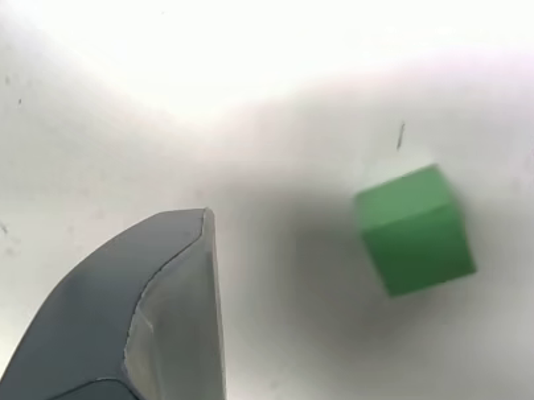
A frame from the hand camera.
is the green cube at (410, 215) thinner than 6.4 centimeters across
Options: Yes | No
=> Yes
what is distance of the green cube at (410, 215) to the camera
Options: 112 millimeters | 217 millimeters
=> 217 millimeters
